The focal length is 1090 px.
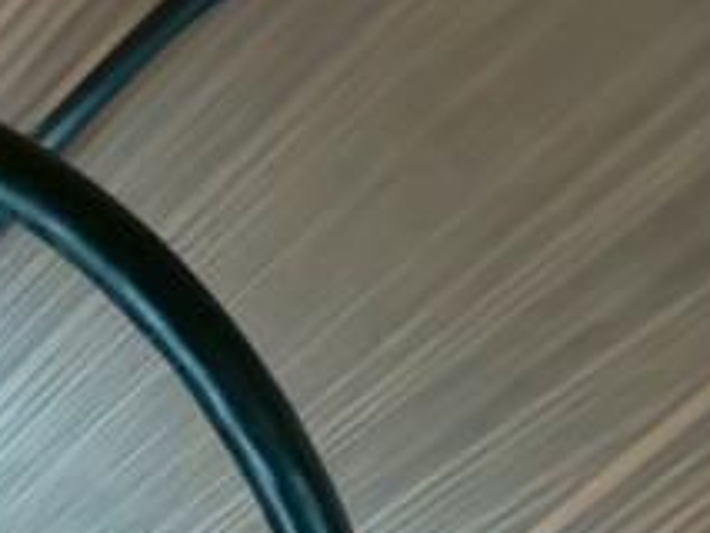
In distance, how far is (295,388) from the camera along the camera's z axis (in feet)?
0.677

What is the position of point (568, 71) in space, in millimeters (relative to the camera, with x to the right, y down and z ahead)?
(36, -33, 186)

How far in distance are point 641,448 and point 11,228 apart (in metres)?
0.126

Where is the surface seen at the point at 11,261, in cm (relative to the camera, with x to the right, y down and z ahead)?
(-6.4, -0.1, 20.4)

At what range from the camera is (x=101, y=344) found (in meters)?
0.207

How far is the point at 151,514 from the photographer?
0.711 feet

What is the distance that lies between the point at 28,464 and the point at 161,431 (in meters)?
0.029

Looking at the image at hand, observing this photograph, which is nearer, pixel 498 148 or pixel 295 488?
pixel 295 488

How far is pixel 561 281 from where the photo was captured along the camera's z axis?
196mm

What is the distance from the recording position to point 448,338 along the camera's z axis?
0.201 m

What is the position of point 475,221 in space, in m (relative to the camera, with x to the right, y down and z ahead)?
(0.022, -0.008, 0.195)

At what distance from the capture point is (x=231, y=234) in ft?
0.653

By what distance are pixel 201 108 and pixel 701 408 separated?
107 millimetres

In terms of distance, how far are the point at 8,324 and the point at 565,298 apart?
0.105m

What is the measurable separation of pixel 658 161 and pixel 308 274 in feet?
0.215

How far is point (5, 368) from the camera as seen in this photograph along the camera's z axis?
0.210 meters

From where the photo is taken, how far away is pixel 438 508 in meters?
0.211

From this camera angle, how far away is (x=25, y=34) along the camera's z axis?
192 millimetres

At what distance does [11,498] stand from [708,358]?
14.0 cm
